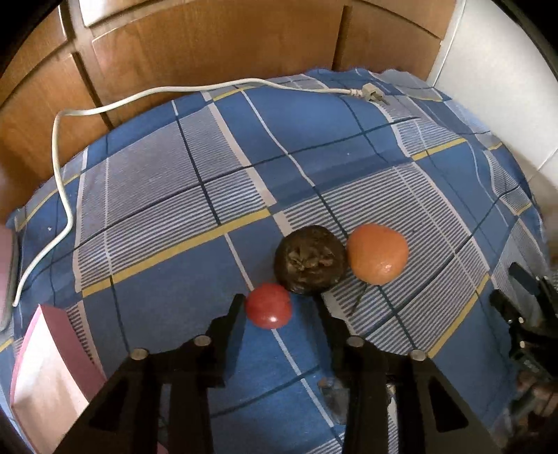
Width-wise, the dark wrinkled fruit at pixel 310,259 comes in at 0.044 m.
From the lens, the small red fruit at pixel 268,305 is about 0.105 m away.
